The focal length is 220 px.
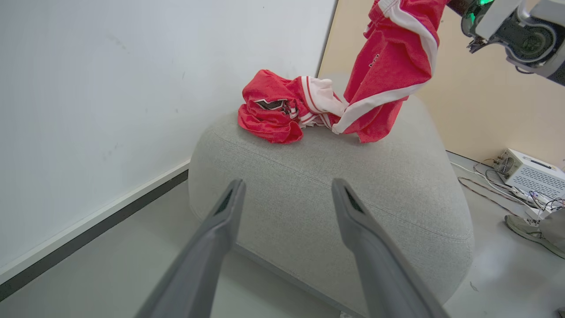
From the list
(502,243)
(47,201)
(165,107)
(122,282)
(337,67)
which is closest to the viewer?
(47,201)

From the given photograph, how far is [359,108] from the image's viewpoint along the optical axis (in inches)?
12.93

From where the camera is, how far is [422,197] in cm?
34.9

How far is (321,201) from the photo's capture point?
0.354 metres

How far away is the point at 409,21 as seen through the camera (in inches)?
9.71

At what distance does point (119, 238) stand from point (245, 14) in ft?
2.508

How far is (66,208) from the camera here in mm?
440

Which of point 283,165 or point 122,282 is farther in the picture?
point 122,282

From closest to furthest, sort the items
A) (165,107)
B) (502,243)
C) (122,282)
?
(122,282) < (165,107) < (502,243)

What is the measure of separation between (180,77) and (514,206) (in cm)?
160.7

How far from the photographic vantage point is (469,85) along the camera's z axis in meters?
1.253

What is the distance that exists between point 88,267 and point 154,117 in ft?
1.265

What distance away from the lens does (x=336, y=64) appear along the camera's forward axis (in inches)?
58.98

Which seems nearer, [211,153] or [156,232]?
[211,153]

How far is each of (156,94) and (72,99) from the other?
0.593 feet

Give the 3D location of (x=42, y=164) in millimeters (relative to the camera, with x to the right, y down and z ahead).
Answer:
(-441, -7, 371)

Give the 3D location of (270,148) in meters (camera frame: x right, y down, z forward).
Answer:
(-0.022, -0.038, 0.394)

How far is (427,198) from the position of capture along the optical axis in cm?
34.9

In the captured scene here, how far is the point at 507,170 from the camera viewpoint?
1.241 meters

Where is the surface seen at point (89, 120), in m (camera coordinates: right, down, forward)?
(-0.388, -0.097, 0.416)

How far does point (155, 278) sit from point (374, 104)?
1.903 feet

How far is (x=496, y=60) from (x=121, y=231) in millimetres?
1913

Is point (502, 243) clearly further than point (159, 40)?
Yes
